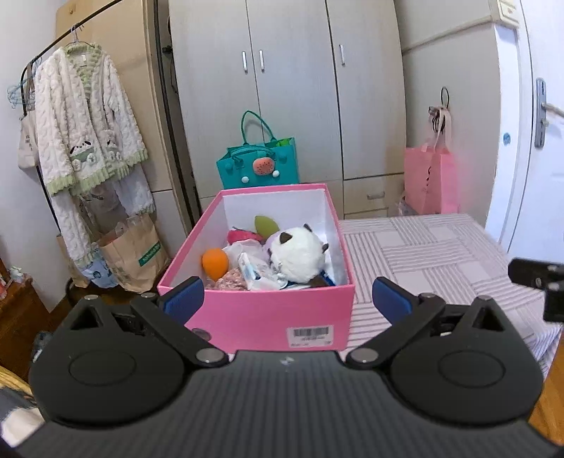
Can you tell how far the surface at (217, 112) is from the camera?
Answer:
1.074 meters.
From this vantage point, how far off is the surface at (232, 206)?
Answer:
0.514 meters.
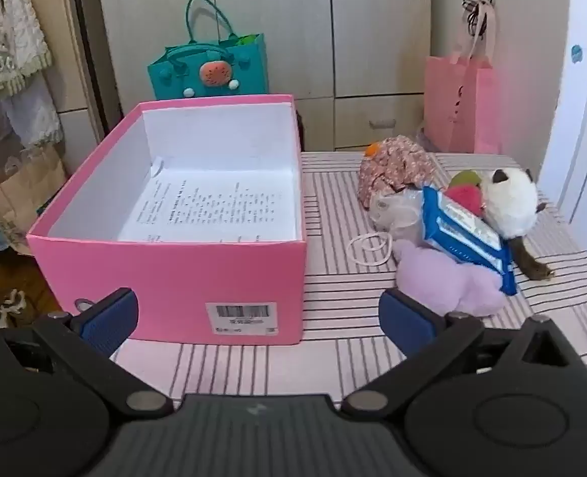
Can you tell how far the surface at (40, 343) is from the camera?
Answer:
0.076 meters.
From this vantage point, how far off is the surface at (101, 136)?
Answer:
1.272 meters.
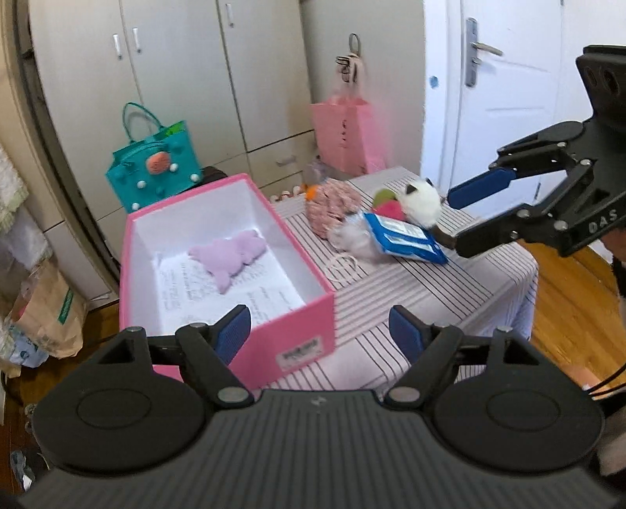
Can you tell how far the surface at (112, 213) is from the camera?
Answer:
0.953 meters.
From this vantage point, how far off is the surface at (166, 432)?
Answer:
0.043 meters.
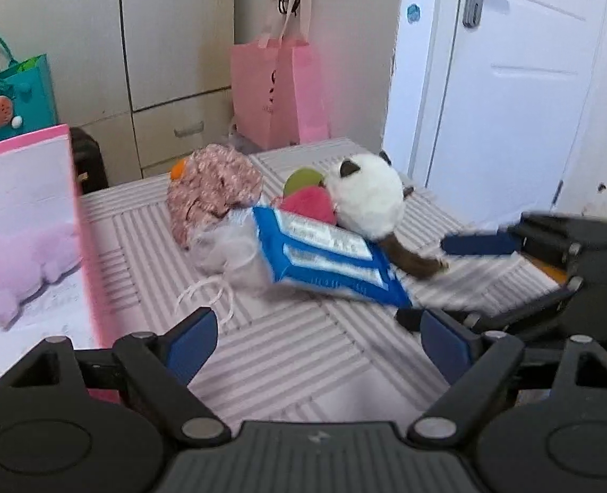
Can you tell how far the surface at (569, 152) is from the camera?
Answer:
1.185 meters.
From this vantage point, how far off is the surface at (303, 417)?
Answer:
0.236 meters.
